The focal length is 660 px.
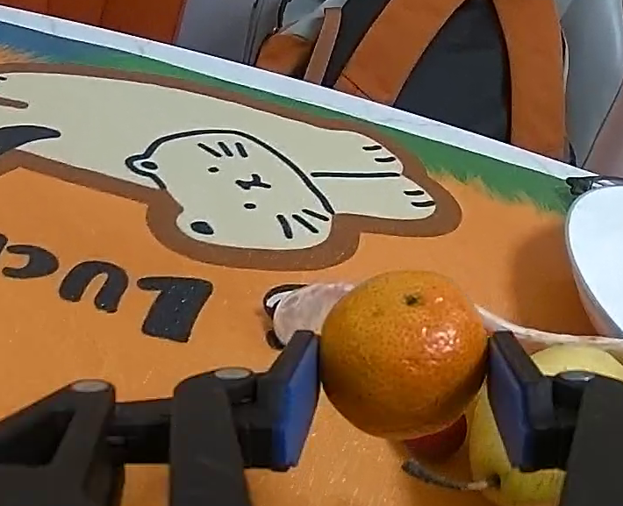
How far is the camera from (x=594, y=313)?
300 millimetres

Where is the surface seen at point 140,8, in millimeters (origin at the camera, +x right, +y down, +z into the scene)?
(-269, -363, 924)

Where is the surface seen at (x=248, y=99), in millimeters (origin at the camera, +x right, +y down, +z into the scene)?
(-46, -108, 458)

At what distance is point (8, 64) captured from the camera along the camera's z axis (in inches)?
16.82

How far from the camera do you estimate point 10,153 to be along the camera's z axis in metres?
0.350

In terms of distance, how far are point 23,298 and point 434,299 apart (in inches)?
8.13

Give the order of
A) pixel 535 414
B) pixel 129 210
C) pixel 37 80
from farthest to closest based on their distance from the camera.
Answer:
pixel 37 80 → pixel 129 210 → pixel 535 414

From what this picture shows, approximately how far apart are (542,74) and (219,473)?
693 millimetres

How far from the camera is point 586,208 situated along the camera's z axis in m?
0.364

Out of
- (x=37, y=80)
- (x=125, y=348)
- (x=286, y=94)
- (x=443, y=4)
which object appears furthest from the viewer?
(x=443, y=4)

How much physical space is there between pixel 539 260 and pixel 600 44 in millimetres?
469

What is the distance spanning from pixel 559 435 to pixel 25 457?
3.33 inches

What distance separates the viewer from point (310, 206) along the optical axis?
37.5 cm

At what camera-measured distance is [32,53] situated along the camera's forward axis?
0.445m

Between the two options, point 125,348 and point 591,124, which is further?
point 591,124

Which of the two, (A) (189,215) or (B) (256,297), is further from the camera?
(A) (189,215)

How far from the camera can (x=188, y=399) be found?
0.098 metres

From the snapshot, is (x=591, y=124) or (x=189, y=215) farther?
(x=591, y=124)

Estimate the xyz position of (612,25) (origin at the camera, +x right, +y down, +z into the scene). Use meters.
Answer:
(0.365, -0.276, 0.704)

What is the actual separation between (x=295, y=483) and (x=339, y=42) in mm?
553

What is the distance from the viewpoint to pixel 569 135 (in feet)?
2.406

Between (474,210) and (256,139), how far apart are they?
0.147 m

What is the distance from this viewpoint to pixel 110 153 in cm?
37.2
